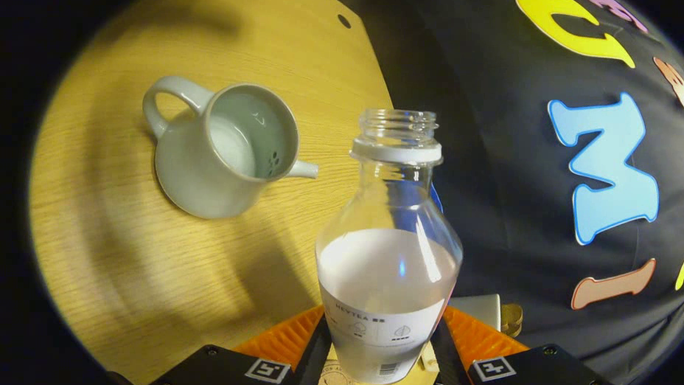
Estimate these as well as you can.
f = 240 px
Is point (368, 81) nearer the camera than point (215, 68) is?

no

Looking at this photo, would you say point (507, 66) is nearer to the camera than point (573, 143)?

no

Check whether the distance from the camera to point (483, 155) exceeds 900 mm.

no

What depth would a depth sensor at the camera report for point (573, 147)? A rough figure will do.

Estimated at 285 mm.

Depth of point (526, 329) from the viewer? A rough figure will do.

Close to 370 mm.

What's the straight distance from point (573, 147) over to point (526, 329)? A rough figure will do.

538 mm

